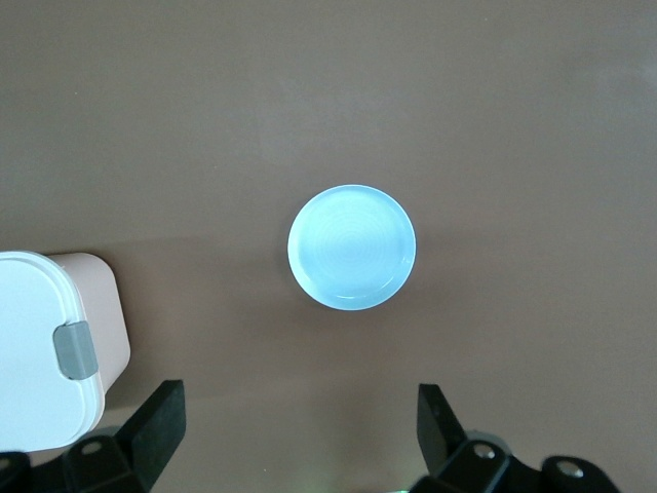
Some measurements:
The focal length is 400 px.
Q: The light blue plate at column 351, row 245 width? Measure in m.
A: 0.186 m.
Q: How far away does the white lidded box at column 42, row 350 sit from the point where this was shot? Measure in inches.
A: 17.3 in.
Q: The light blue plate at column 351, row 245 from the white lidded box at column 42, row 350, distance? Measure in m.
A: 0.400 m.
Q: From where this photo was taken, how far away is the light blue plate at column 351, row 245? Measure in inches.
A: 23.1 in.
